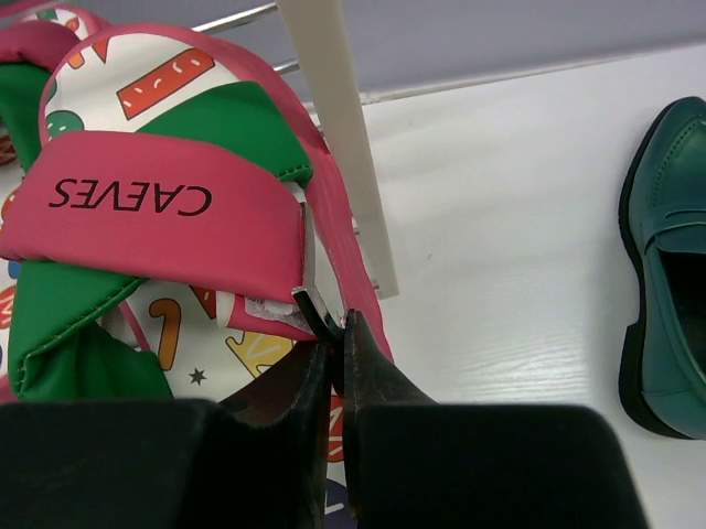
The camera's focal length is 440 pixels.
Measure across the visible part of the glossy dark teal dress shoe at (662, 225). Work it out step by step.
Actual size ≈ 29.1 cm
Edges: (662, 111), (662, 434)
Size in pixels = 434 − 111 = 323 px
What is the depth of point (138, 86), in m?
0.144
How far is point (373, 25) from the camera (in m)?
0.417
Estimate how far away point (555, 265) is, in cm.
41.0
